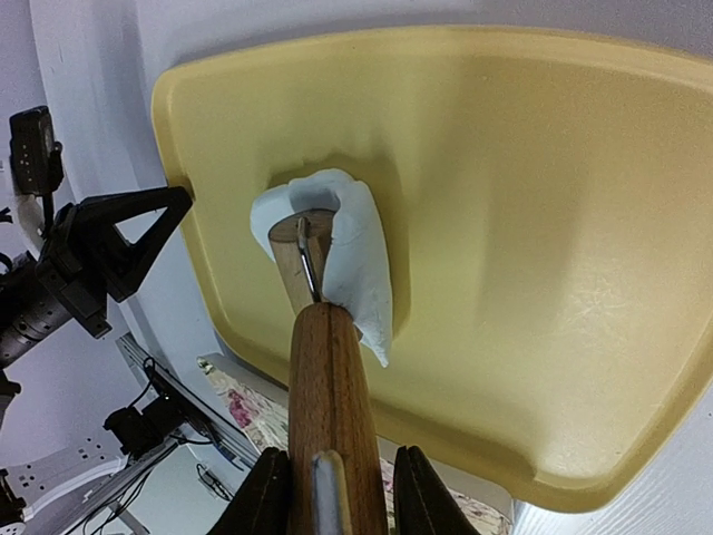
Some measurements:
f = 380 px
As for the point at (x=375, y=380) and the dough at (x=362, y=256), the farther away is the point at (x=375, y=380).
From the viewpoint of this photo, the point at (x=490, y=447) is 191 mm away.
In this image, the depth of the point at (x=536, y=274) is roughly 130 mm.
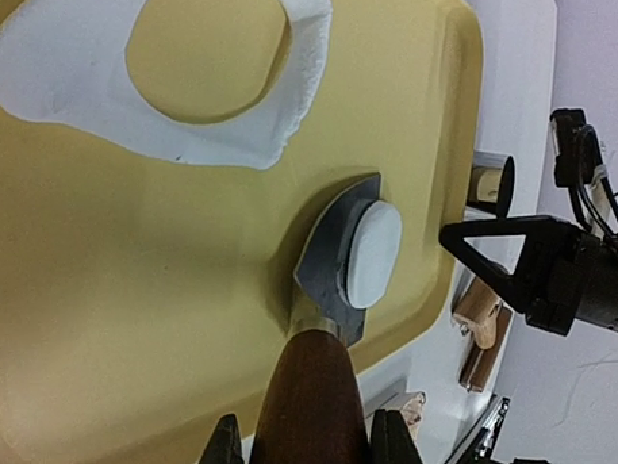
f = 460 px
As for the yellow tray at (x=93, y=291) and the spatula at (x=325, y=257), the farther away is the spatula.
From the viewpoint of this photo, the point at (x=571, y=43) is 647 mm away.
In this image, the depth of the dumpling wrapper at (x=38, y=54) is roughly 84 mm.
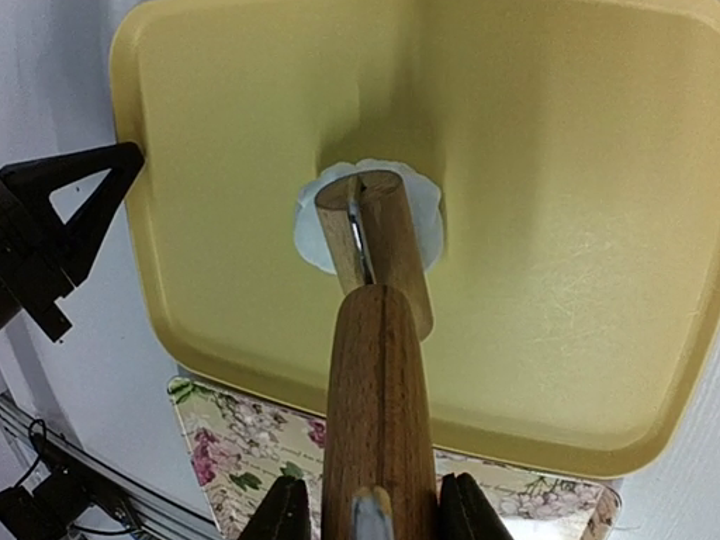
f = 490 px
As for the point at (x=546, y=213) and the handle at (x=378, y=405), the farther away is the point at (x=546, y=213).
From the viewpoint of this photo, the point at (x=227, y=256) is 261 mm away.
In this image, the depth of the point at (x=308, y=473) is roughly 311 mm.
